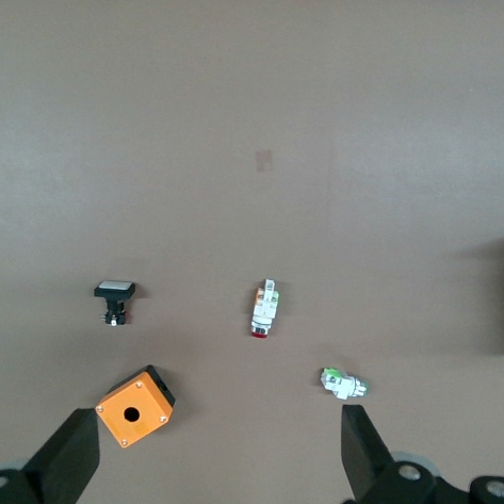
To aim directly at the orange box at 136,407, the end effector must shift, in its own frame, down.
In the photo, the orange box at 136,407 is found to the left of the gripper.
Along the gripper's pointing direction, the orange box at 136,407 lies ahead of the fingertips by 0.38 metres.
